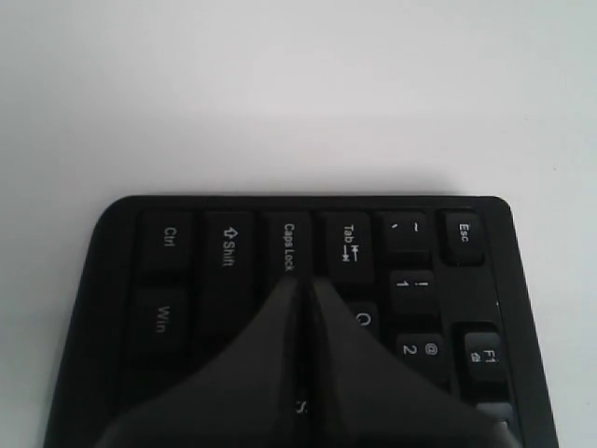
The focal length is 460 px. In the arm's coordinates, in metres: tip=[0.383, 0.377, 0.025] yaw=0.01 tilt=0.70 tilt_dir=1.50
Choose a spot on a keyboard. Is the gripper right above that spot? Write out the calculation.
Keyboard: at (181, 270)
Spot straight below the gripper: (292, 341)
Error right in the image ≈ -0.036 m
Error up in the image ≈ 0.019 m
Image right, in the arm's axes = (cos(yaw), sin(yaw)) = (cos(0.01), sin(0.01)) = (1.000, 0.010)
Image up, in the arm's axes = (-sin(yaw), cos(yaw)) = (-0.010, 1.000)
Move = error right × image right + error up × image up = -0.036 × (1.000, 0.010) + 0.019 × (-0.010, 1.000) = (-0.036, 0.019) m
Target = tip + move = (0.383, 0.377) + (-0.036, 0.019) = (0.347, 0.396) m
Length of the move = √((-0.036)² + 0.019²) = 0.041 m
Lined up (within 0.02 m)? 0.041 ≥ 0.02, so no
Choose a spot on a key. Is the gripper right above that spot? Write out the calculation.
Key: at (227, 301)
Spot straight below the gripper: (292, 341)
Error right in the image ≈ -0.021 m
Error up in the image ≈ 0.010 m
Image right, in the arm's axes = (cos(yaw), sin(yaw)) = (cos(0.01), sin(0.01)) = (1.000, 0.010)
Image up, in the arm's axes = (-sin(yaw), cos(yaw)) = (-0.010, 1.000)
Move = error right × image right + error up × image up = -0.021 × (1.000, 0.010) + 0.010 × (-0.010, 1.000) = (-0.021, 0.010) m
Target = tip + move = (0.383, 0.377) + (-0.021, 0.010) = (0.362, 0.387) m
Length of the move = √((-0.021)² + 0.010²) = 0.023 m
Lined up (within 0.02 m)? 0.023 ≥ 0.02, so no
